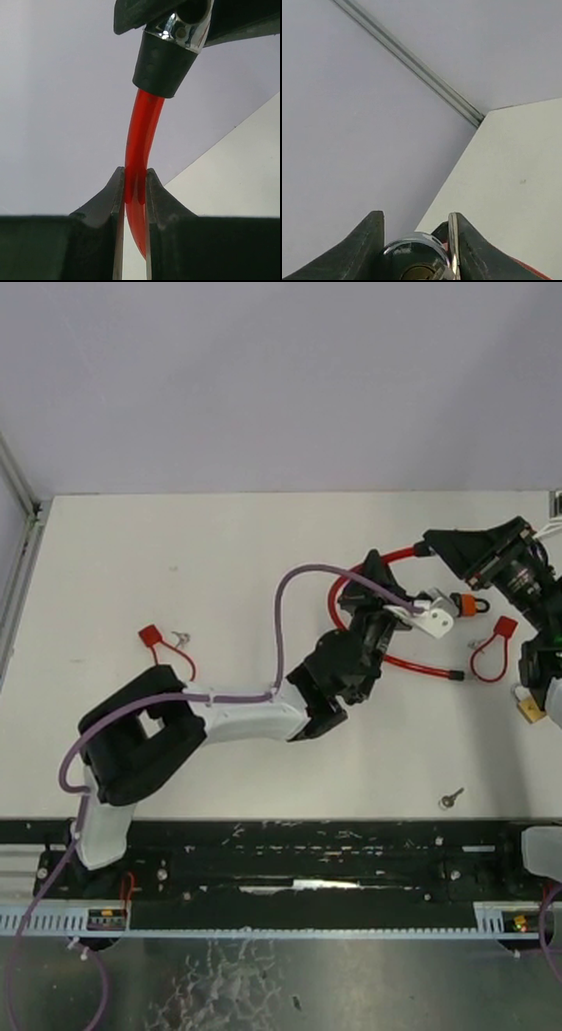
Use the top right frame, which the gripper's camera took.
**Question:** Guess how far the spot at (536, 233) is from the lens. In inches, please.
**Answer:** approx. 22.4 inches

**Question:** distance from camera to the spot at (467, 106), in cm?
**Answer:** approx. 102.3 centimetres

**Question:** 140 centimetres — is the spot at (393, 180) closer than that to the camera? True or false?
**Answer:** true

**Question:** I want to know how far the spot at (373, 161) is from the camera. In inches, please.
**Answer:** approx. 36.5 inches

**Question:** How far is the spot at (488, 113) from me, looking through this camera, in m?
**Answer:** approx. 0.988 metres

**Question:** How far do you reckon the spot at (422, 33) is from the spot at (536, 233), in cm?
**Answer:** approx. 50.9 centimetres

